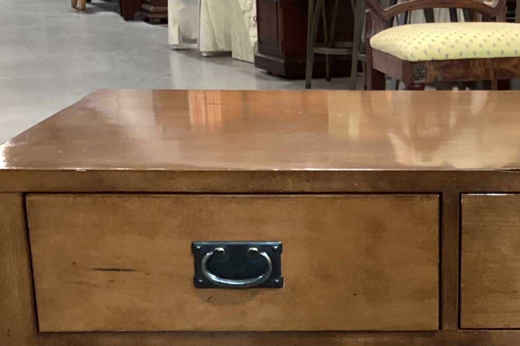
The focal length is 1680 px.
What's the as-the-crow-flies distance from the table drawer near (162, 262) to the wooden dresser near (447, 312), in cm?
32.1 centimetres
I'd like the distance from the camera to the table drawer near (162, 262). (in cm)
185.1 centimetres
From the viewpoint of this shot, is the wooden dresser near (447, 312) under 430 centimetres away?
Yes
